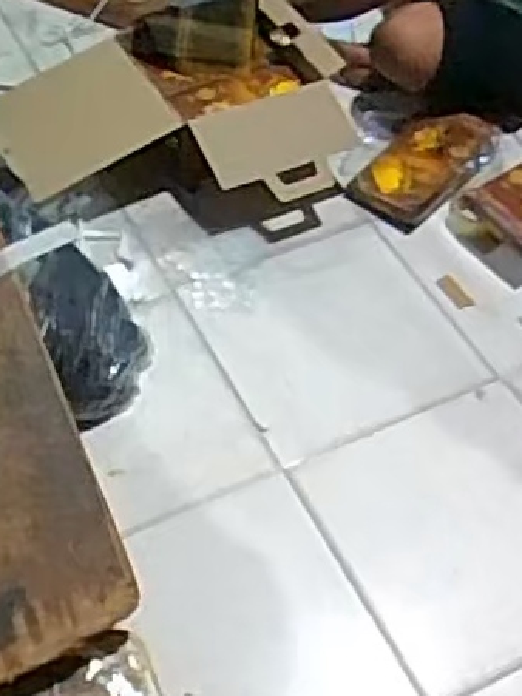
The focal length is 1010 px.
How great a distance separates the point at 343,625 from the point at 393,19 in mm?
1188

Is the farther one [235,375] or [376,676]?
[235,375]

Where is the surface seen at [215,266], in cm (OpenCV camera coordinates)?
(-8.2, -14.7, 179.2)

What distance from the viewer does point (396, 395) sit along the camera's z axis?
1.626 m

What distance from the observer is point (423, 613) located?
55.86 inches

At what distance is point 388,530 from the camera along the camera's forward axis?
1502mm

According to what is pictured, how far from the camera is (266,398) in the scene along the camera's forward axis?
161.6cm

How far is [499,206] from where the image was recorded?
1.768 m

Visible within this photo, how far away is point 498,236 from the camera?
1.837 m

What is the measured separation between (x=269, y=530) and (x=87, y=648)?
924 millimetres

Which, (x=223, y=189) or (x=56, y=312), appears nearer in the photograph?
(x=56, y=312)

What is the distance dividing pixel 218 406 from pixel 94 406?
0.642 ft

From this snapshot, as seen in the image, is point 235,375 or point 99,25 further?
point 99,25

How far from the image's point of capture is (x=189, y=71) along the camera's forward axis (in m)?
1.973

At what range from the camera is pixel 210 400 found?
1.605 meters

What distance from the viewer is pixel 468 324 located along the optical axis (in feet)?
5.658

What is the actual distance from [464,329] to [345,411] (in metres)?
0.271

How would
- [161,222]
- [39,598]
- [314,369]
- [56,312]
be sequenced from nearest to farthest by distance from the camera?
[39,598] → [56,312] → [314,369] → [161,222]

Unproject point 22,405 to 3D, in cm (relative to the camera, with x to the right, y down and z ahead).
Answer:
(-15.4, 3.7, 64.7)

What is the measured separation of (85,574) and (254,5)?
5.585ft

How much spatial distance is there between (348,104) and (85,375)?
80.9cm

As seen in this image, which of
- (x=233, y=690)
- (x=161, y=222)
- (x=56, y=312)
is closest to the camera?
(x=233, y=690)

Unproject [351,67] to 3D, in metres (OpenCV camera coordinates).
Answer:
(0.178, -0.554, 1.966)
